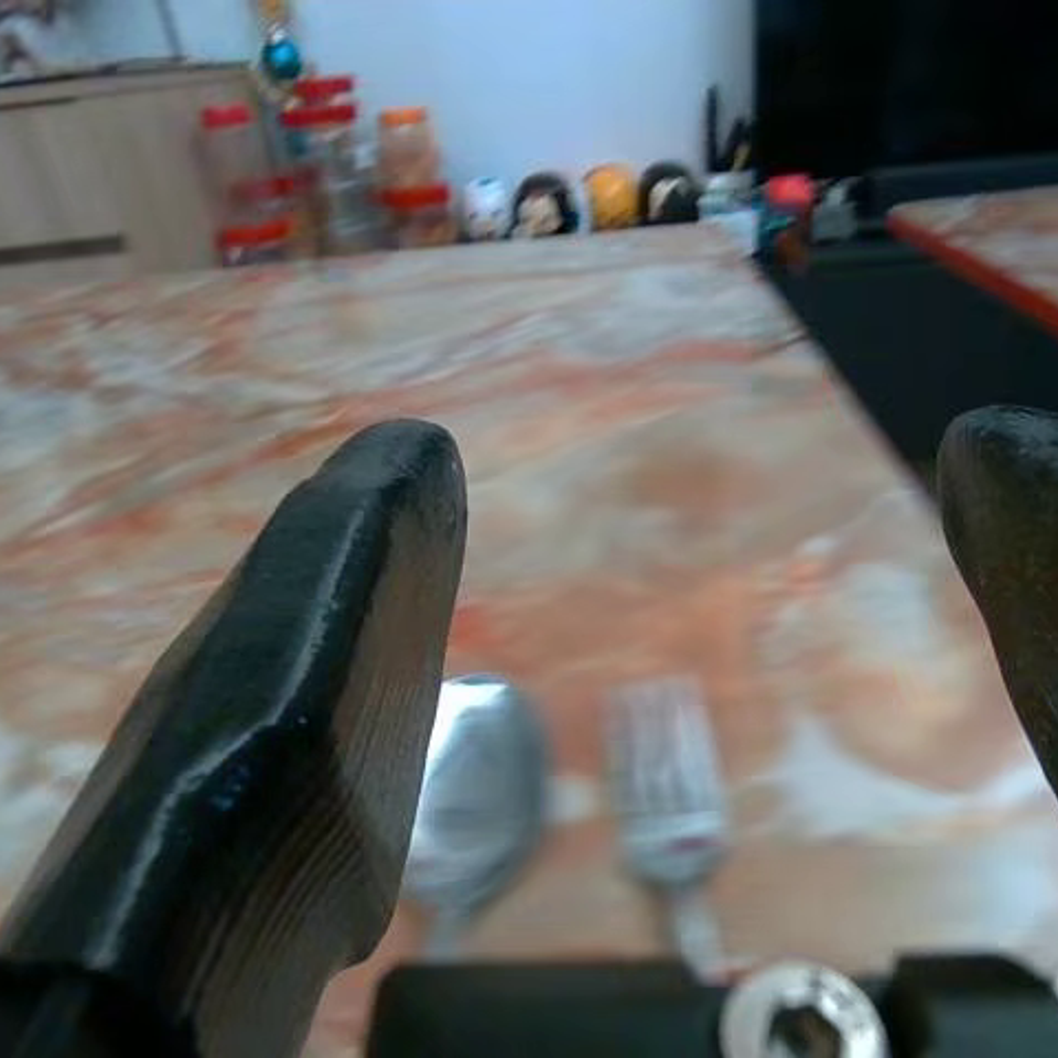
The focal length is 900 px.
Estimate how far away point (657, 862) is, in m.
0.185
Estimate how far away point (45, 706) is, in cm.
25.5
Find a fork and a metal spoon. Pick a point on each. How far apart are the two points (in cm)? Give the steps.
Fork: pixel (666, 783), depth ≈ 20.3 cm
Metal spoon: pixel (481, 814), depth ≈ 18.8 cm
Gap across the image ≈ 4.0 cm
Depth gap = 20.3 - 18.8 = 1.5 cm
Straight-line distance = √(gap across the image² + depth gap²) = √(4.0² + 1.5²) = 4.3 cm
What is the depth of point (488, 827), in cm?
18.6
